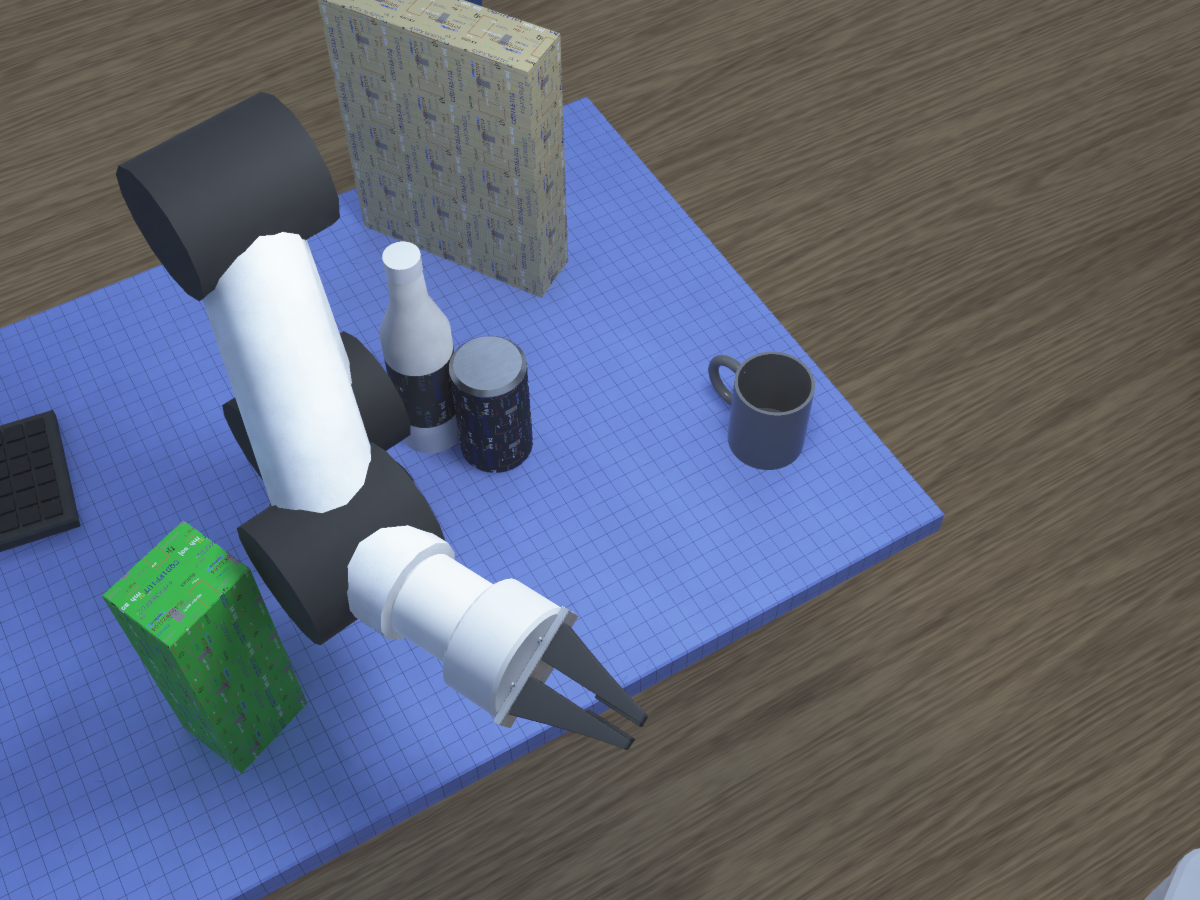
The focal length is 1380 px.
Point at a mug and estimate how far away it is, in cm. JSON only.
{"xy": [769, 393], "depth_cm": 126.6}
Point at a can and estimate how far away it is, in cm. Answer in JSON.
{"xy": [492, 403], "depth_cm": 115.9}
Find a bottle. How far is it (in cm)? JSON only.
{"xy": [418, 351], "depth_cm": 114.5}
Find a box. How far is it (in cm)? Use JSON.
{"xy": [455, 132], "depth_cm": 123.9}
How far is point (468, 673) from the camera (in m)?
0.880
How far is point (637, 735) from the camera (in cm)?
200.9
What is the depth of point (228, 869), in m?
1.045
